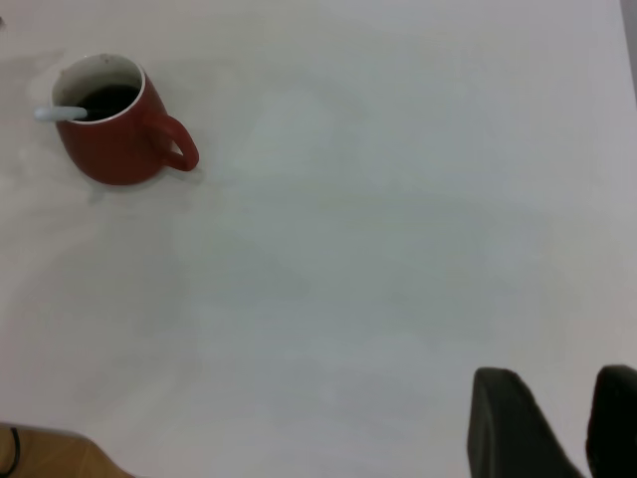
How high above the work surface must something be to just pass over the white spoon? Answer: 10.1cm
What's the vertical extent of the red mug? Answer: 9.0cm
